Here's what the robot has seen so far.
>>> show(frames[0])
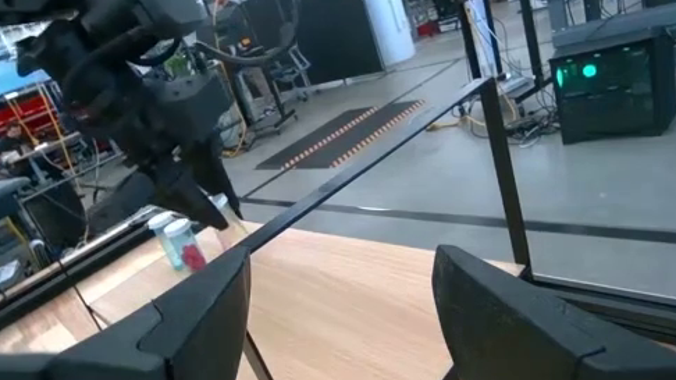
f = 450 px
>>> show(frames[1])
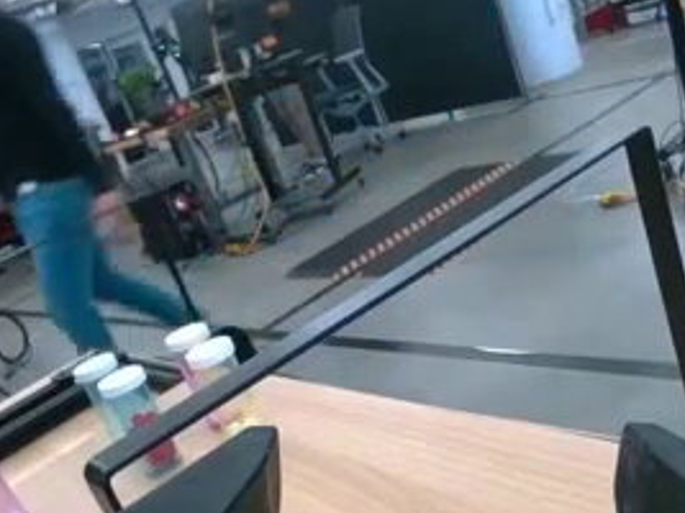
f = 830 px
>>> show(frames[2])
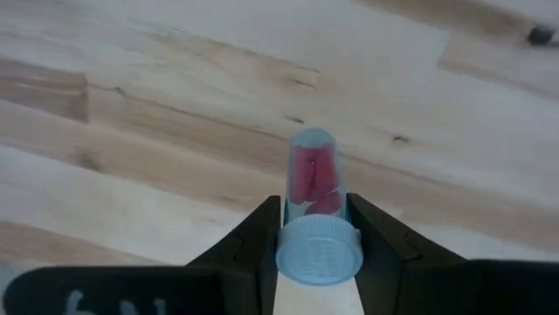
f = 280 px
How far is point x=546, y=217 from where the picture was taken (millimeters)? 219 mm
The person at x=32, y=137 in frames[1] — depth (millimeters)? 2359 mm
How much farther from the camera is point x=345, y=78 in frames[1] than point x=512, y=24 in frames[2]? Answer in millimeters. 4706 mm
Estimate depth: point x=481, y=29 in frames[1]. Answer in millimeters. 4668 mm
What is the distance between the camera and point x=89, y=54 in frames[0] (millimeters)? 323 mm
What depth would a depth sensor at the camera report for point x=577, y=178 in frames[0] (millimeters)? 2107 mm
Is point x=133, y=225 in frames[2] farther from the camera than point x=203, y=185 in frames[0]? No
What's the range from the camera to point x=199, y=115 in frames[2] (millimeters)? 210 mm
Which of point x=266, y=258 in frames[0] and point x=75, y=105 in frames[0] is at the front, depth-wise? Point x=75, y=105 in frames[0]
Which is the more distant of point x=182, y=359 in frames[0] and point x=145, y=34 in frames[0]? Point x=145, y=34 in frames[0]
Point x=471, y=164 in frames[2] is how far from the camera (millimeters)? 206 mm
